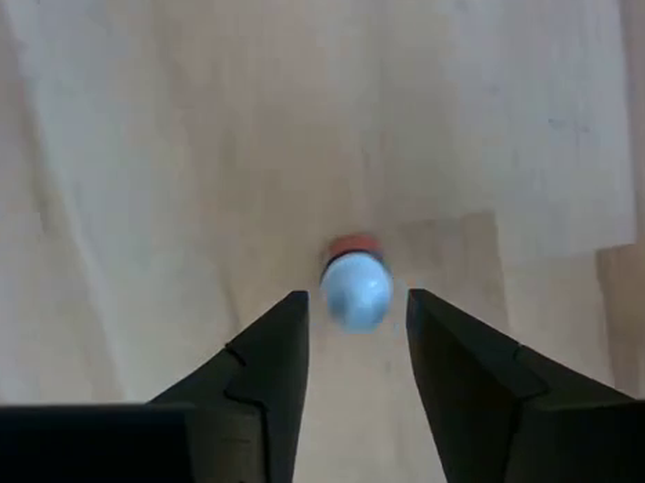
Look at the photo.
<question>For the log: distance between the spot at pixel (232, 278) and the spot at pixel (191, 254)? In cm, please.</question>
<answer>1.5 centimetres.</answer>
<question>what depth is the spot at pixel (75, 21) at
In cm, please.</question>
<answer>13.3 centimetres.</answer>
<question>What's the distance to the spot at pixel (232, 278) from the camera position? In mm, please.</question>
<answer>147 millimetres.</answer>
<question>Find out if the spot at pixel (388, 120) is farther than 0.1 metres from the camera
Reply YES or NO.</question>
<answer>YES.</answer>
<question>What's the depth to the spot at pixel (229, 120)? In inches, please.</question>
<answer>5.4 inches.</answer>
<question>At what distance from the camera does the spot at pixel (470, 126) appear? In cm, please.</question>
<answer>13.6 centimetres.</answer>
